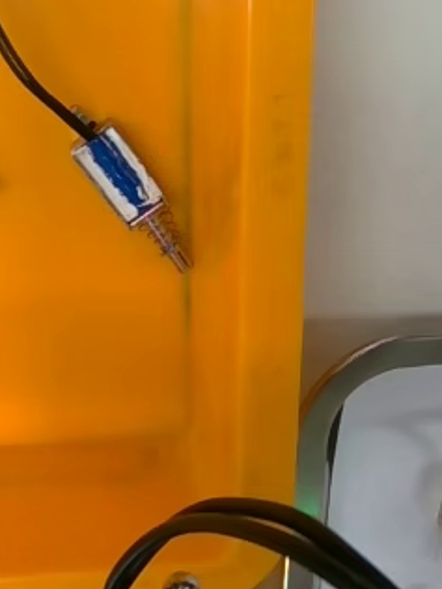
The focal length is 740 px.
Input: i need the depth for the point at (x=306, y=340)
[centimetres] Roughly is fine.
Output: about 26 cm
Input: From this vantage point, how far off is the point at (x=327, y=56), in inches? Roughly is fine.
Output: about 9 in
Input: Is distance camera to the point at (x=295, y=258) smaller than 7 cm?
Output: no
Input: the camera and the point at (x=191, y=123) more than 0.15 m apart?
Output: yes
